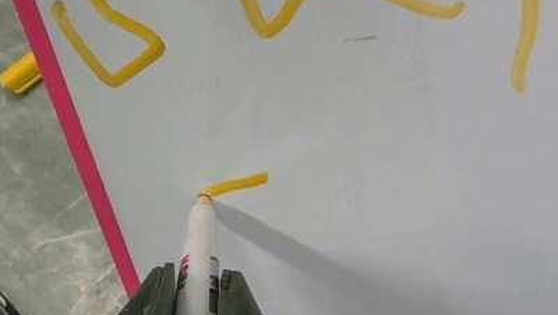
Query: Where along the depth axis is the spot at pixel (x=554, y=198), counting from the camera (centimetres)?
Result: 17.9
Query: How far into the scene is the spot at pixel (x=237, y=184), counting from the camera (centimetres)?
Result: 18.3
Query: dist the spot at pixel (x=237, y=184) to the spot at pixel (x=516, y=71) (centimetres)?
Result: 8.1
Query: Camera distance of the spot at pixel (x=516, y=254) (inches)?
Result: 7.5
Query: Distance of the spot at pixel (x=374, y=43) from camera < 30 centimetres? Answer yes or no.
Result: yes
